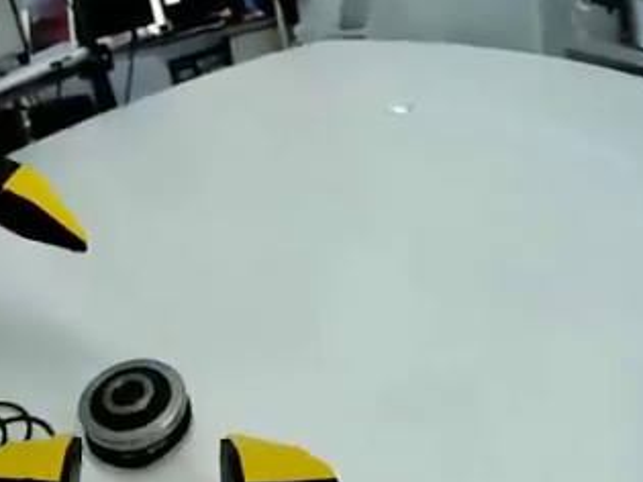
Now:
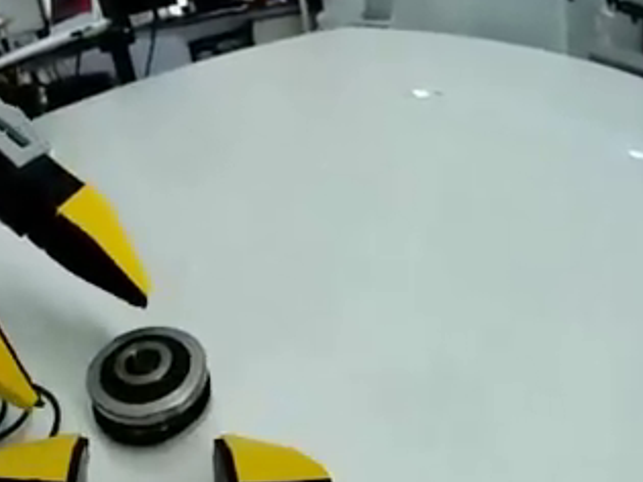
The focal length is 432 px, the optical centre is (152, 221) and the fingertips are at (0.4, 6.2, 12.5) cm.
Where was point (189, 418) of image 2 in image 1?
[172, 441]
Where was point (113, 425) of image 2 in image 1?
[103, 450]
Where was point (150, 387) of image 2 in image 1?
[135, 415]
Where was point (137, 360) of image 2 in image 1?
[123, 391]
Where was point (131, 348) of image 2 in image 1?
[117, 380]
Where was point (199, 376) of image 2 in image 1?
[179, 404]
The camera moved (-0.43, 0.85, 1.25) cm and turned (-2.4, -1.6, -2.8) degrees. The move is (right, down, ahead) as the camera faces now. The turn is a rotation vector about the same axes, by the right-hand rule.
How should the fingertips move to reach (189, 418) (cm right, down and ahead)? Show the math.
In image 1: (172, 441)
Lens distortion: large, but it mostly cancels out here
Without the rotation = (172, 441) rotated by (2.4, 1.6, 2.8) degrees = (173, 420)
Shift in x = 173 - 189 = -16 px
Pixels from centre = 173 - 152 = 21 px
Depth = (focal length × move right - pixels from centre × move ahead) / shift = (432 × (-0.43) - 21 × 1.25) / (-16) = (-185.76 - 26.25) / (-16) = -212.01 / (-16) = 13.3 cm
Right of the camera ≈ 1.2 cm
Down from the camera ≈ 6.5 cm
From the fingertips = (right, down, depth) - fingertips = (1.2, 6.5, 13.3) - (0.4, 6.2, 12.5) = (0.8, 0.3, 0.8) cm
Between the fingers? maybe
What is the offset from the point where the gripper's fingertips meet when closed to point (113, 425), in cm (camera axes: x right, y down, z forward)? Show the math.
In image 1: (103, 450)
Lens distortion: too large to triangulate
Estimated depth ≈ 13.1 cm
Right of the camera ≈ -1.3 cm
Down from the camera ≈ 6.7 cm
From the fingertips = (right, down, depth) - fingertips = (-1.3, 6.7, 13.1) - (0.4, 6.2, 12.5) = (-1.7, 0.5, 0.6) cm
Between the fingers? maybe
